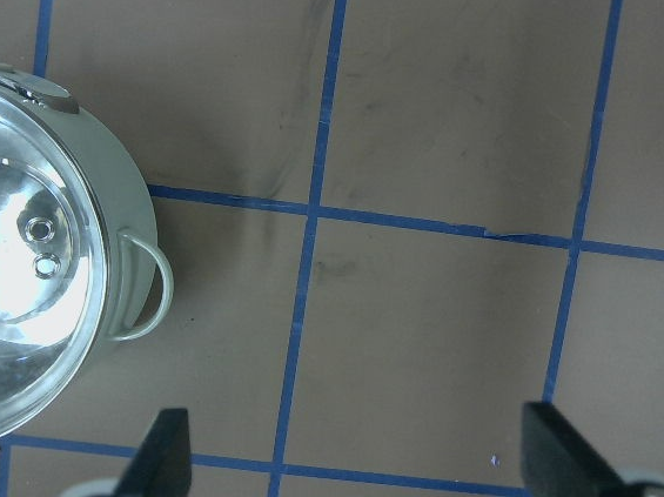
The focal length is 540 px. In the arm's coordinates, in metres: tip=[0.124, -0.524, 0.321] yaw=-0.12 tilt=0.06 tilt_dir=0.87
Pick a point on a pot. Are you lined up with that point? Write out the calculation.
Pot: pixel (45, 253)
Where the gripper would land: (314, 265)
Gap right in the picture ≈ -0.196 m
Gap up in the picture ≈ 0.025 m
Picture right, in the arm's axes = (cos(yaw), sin(yaw)) = (cos(-0.12), sin(-0.12)) = (0.993, -0.120)
Picture up, in the arm's axes = (-sin(yaw), cos(yaw)) = (0.120, 0.993)
Move = gap right · picture right + gap up · picture up = -0.196 · (0.993, -0.120) + 0.025 · (0.120, 0.993) = (-0.192, 0.048) m
Goal = tip + move = (0.124, -0.524) + (-0.192, 0.048) = (-0.068, -0.476) m
Distance to move = √((-0.192)² + 0.048²) = 0.198 m
Lined up (within 0.02 m)? 0.198 ≥ 0.02, so no
